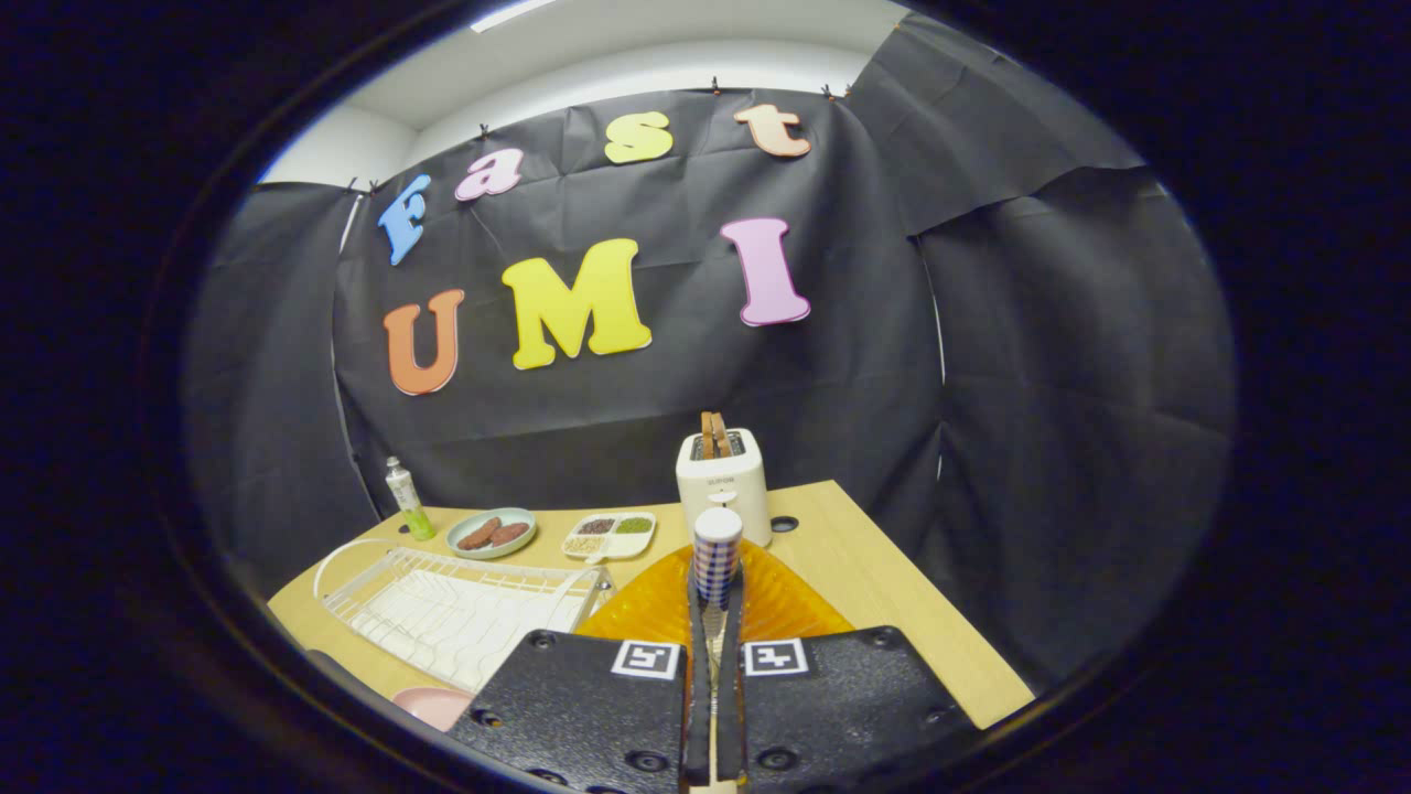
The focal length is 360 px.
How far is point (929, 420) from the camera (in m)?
0.799
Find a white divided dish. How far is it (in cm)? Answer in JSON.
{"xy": [620, 547], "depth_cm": 52.8}
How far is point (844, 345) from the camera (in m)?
0.806
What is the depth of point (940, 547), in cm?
79.6
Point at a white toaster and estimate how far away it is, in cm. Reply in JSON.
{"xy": [728, 478], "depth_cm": 46.2}
